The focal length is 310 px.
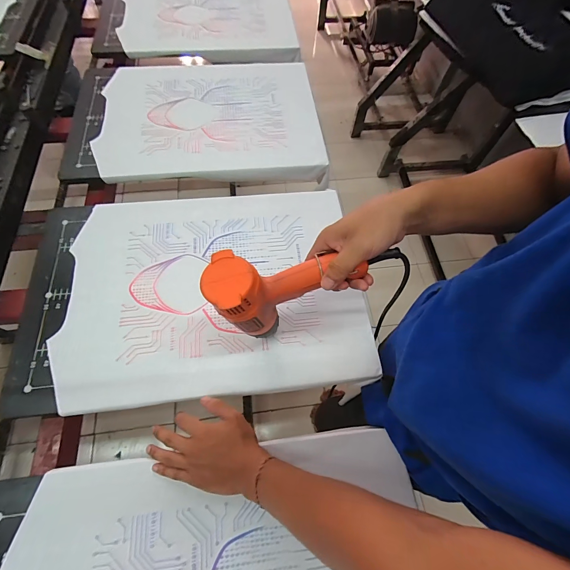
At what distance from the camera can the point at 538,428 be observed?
0.695 feet

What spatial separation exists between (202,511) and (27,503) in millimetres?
244

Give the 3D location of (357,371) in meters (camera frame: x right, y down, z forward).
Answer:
(0.120, 0.145, 0.515)

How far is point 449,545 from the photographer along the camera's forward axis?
0.209 metres

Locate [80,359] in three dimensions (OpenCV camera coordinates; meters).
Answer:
(-0.330, 0.121, 0.494)

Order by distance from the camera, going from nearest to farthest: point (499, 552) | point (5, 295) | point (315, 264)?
point (499, 552) < point (315, 264) < point (5, 295)

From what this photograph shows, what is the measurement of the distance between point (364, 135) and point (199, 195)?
1673mm

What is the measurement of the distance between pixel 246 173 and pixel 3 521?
2.358 feet

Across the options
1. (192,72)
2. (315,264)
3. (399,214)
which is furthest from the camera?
(192,72)

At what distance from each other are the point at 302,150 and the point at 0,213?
2.152 feet

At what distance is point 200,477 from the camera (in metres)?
0.415

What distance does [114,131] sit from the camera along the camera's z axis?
742 mm

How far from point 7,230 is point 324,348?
26.65 inches

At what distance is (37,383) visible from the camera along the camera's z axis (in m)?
0.482

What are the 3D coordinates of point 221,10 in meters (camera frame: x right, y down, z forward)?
(-0.210, -0.916, 1.032)

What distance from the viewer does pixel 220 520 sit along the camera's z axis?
415mm

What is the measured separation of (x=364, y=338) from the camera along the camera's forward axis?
538 millimetres

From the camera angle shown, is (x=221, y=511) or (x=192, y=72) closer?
(x=221, y=511)

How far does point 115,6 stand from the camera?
1.035 m

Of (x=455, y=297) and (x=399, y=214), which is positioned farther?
(x=455, y=297)

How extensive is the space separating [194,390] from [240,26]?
112.7 cm

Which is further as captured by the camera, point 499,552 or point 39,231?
point 39,231

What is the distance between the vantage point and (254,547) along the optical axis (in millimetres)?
405
